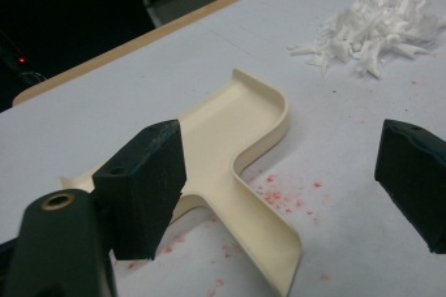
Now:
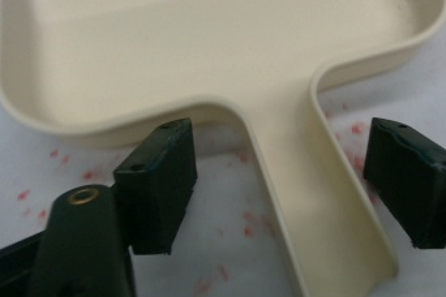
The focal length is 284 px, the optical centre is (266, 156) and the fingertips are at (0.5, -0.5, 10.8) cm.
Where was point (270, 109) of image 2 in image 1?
[219, 189]
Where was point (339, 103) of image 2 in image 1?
[257, 170]
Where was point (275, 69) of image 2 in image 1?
[216, 168]
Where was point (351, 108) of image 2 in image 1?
[264, 170]
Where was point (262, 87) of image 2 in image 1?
[212, 179]
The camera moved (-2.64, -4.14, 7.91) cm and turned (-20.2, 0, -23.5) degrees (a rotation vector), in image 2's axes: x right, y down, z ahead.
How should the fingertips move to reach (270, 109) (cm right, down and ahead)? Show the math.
In image 1: (219, 189)
Lens distortion: small
With the camera's turn undone = (219, 189) rotated by (20.2, 0, 23.5) degrees = (229, 68)
Disparity in x = 229 - 270 = -41 px
Pixels from centre = 229 - 266 = -37 px
Depth = (focal length * move right - pixels from centre * move ahead) / disparity = (284 * (-2.64) - (-37) * 7.91) / (-41) = (-749.76 - (-292.67)) / (-41) = -457.09 / (-41) = 11.1 cm
Right of the camera = (x - centre x) * depth / focal length = (270 - 266) * 11.1 / 284 = 0.2 cm
Down from the camera = (y - centre y) * depth / focal length = (109 - 156) * 11.1 / 284 = -1.8 cm
From the fingertips = (right, down, depth) - fingertips = (0.2, -1.8, 11.1) - (0.5, -0.5, 10.8) = (-0.3, -1.3, 0.3) cm
Would closing now pinch that exact spot? maybe
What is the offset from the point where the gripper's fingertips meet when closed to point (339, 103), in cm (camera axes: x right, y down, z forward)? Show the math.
In image 1: (257, 170)
Lens distortion: small
With the camera's turn undone = (257, 170) rotated by (20.2, 0, 23.5) degrees = (273, 65)
Disparity in x = 273 - 339 = -66 px
Pixels from centre = 273 - 266 = 7 px
Depth = (focal length * move right - pixels from centre * move ahead) / disparity = (284 * (-2.64) - 7 * 7.91) / (-66) = (-749.76 - 55.37) / (-66) = -805.13 / (-66) = 12.2 cm
Right of the camera = (x - centre x) * depth / focal length = (339 - 266) * 12.2 / 284 = 3.1 cm
Down from the camera = (y - centre y) * depth / focal length = (103 - 156) * 12.2 / 284 = -2.3 cm
From the fingertips = (right, down, depth) - fingertips = (3.1, -2.3, 12.2) - (0.5, -0.5, 10.8) = (2.6, -1.8, 1.4) cm
Would closing now pinch that exact spot? no
